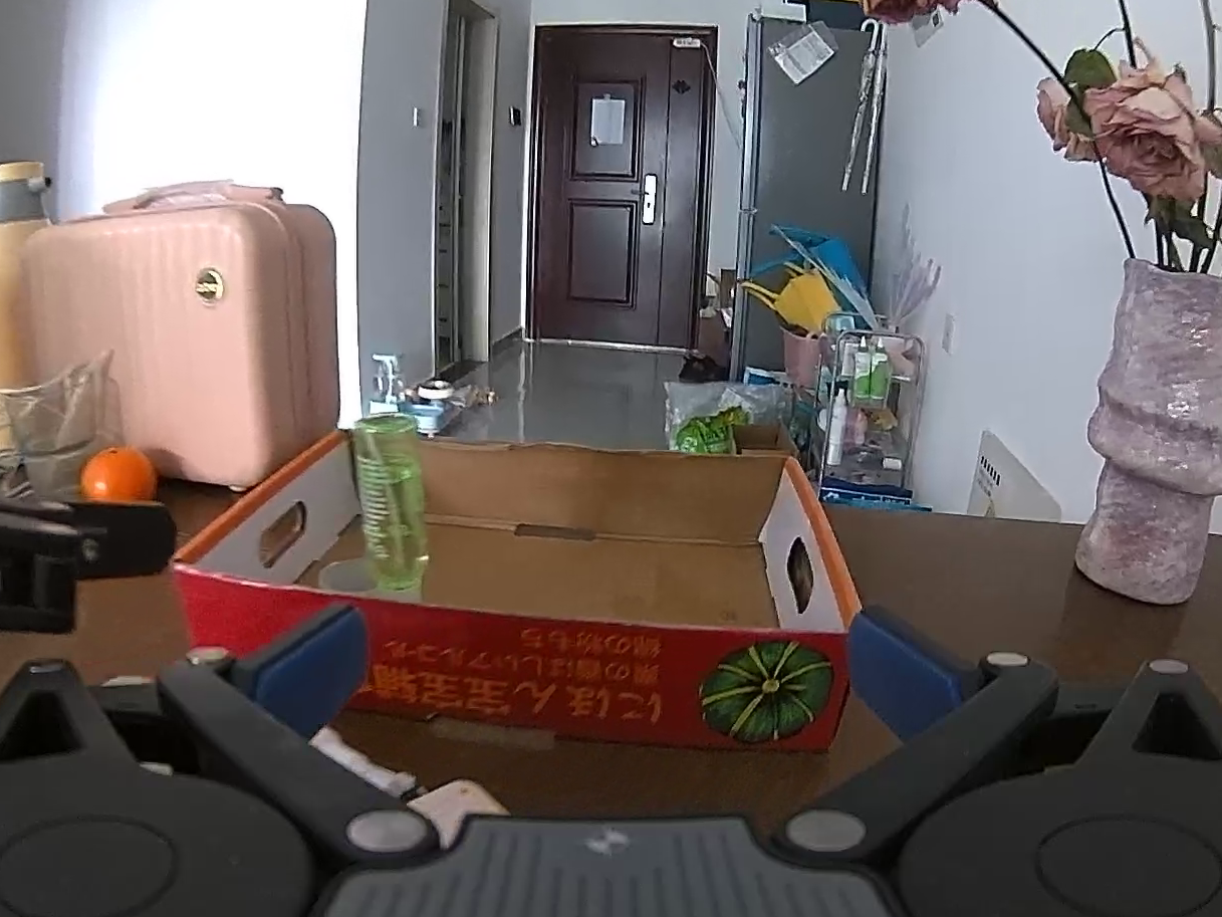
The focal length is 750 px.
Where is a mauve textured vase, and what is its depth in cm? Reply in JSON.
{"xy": [1173, 420], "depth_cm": 40.2}
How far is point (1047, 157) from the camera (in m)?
1.124
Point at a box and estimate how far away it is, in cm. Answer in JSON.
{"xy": [649, 597], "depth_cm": 46.4}
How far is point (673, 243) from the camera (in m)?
4.706
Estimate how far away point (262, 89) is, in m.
2.582
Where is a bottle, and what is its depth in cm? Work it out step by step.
Pixel: (387, 438)
Edge pixels: (362, 506), (423, 499)
Size in the image = sqrt((423 - 362)^2 + (506 - 499)^2) = 61 px
Physical size: about 3.1 cm
Depth = focal length * physical size / size in the image = 750 * 3.1 / 61 = 38.1 cm
